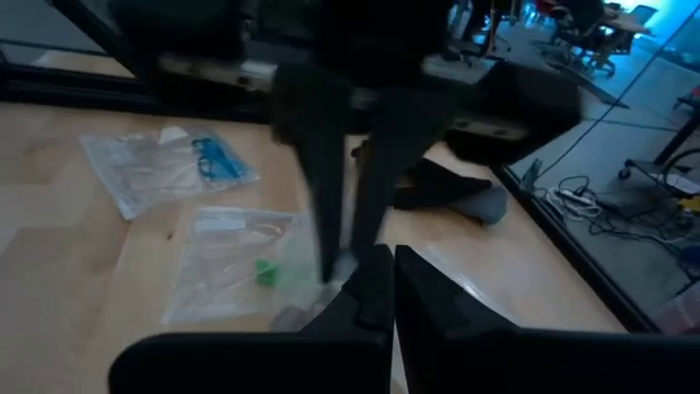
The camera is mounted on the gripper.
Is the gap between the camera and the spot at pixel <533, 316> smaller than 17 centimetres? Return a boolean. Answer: False
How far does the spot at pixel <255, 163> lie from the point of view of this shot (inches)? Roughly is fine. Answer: Depth: 18 inches.
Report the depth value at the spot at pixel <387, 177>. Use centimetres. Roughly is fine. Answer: It's 14 centimetres away.
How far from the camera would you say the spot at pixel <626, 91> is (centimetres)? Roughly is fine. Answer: The camera is 402 centimetres from the spot at pixel <626, 91>.
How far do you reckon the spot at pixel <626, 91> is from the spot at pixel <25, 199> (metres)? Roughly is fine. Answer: That's roughly 5.18 metres.
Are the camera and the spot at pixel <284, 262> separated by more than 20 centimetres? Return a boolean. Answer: True
